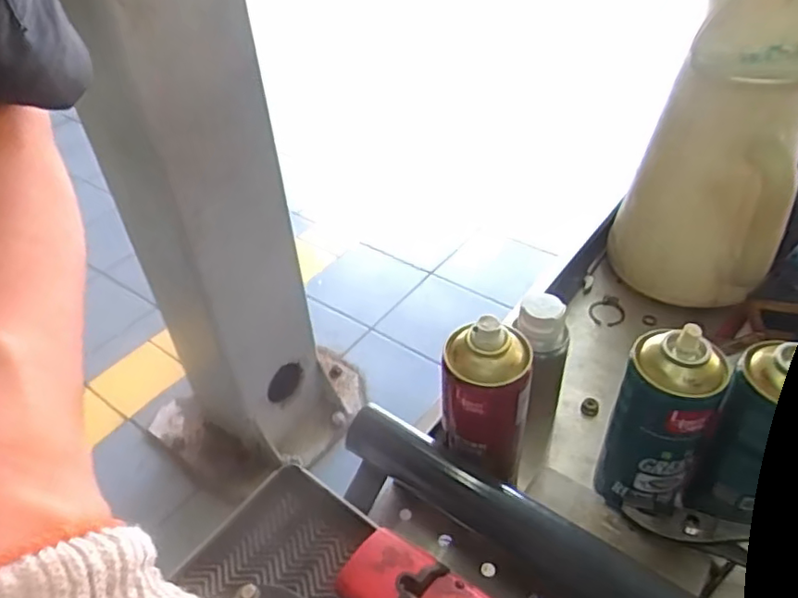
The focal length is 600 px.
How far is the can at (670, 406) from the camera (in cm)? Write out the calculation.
Edge pixels: (692, 322), (637, 508)
True size ≈ 14.3 cm
Size in pixels = sqrt((692 - 637)^2 + (508 - 322)^2) = 194 px
Depth = focal length * true size / size in pixels = 600 * 14.3 / 194 = 44.2 cm
